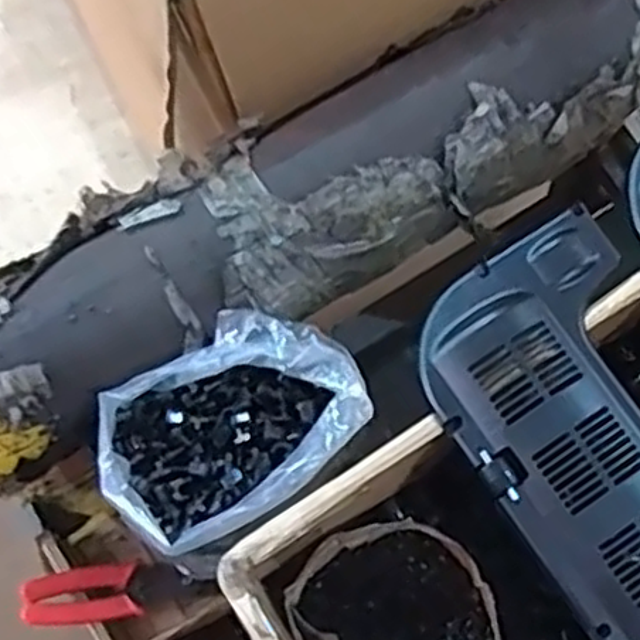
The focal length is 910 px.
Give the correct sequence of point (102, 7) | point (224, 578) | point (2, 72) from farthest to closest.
point (102, 7), point (2, 72), point (224, 578)

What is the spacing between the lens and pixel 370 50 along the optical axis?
0.683 meters

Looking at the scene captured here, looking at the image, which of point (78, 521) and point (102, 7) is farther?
point (102, 7)

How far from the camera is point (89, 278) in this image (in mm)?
635

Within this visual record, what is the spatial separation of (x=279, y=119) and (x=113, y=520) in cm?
36.9

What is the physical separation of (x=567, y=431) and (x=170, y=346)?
0.897ft

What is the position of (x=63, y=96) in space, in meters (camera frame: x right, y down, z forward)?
(-0.229, -0.197, 0.903)

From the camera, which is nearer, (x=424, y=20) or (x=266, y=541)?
(x=266, y=541)

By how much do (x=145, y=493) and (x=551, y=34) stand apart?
42.4 cm

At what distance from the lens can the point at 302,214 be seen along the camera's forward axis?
62.7 cm

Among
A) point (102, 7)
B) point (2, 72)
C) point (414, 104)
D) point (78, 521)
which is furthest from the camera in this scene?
point (102, 7)

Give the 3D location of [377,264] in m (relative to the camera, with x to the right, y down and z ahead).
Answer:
(0.042, -0.039, 0.660)

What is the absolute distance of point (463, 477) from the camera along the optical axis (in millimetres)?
694

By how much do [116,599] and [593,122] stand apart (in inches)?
20.75

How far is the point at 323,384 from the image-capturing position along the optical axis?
614 millimetres

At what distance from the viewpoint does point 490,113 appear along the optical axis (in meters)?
0.630

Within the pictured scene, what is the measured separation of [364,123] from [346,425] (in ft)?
0.677

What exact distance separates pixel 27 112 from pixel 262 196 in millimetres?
368

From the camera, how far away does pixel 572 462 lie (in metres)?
0.550

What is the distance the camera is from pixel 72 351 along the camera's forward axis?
62.6cm

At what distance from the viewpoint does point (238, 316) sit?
0.634 meters

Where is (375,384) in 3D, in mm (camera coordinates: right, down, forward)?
(53, 61, 850)

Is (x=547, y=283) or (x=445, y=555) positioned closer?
(x=547, y=283)
